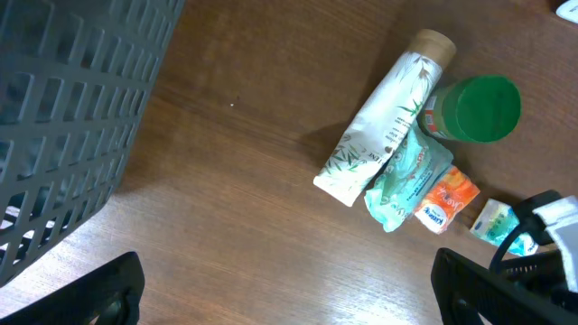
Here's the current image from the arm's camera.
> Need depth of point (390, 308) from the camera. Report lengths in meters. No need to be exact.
0.40 m
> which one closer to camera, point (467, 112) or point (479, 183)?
point (467, 112)
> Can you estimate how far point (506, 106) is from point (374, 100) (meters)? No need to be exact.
0.13 m
